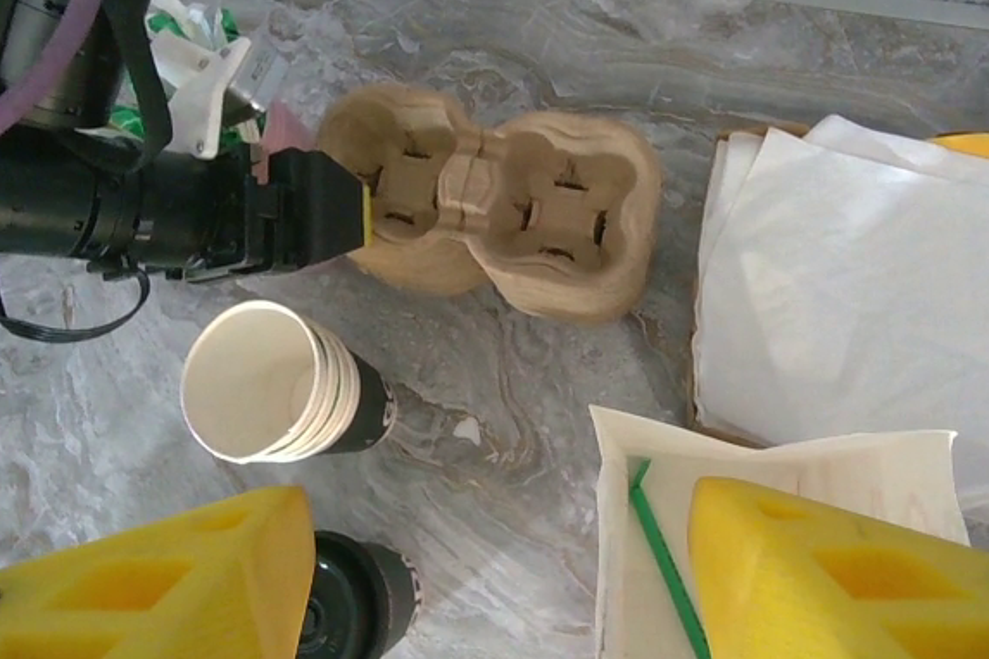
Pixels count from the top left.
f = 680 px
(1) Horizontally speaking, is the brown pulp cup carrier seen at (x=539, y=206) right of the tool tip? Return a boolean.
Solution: true
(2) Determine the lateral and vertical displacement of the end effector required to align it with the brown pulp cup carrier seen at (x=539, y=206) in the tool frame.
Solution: 0.029 meters to the right, then 0.079 meters down
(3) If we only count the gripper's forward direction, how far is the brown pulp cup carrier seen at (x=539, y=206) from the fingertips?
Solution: about 0.331 meters
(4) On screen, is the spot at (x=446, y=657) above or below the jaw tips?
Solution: below
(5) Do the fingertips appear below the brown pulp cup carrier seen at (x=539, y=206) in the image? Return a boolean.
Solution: true
